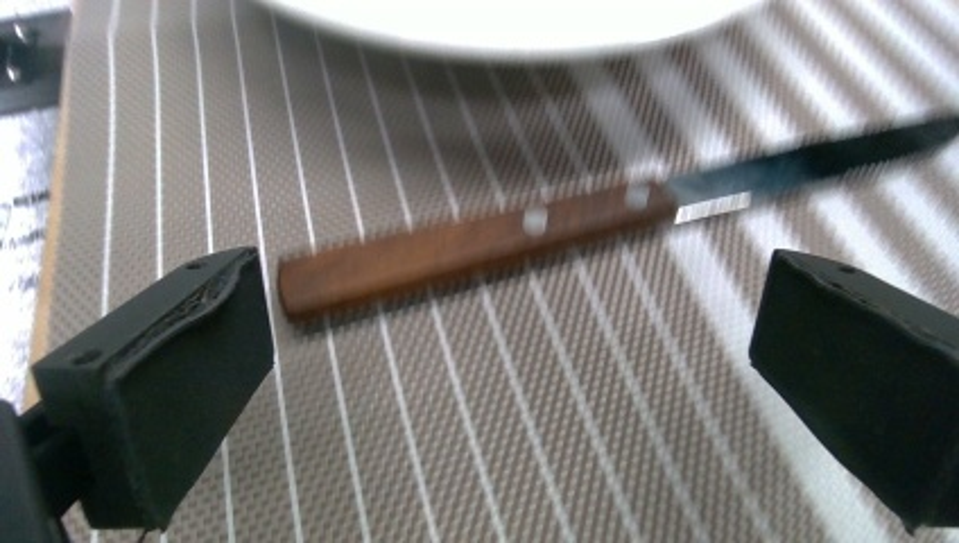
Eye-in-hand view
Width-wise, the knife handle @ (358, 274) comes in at 1.3 cm.
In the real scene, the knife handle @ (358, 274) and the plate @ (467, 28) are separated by 6.5 cm, point to point.
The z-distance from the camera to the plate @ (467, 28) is 11.8 cm.
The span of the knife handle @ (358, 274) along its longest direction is 10.3 cm.
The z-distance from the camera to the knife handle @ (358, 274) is 11.8 cm.
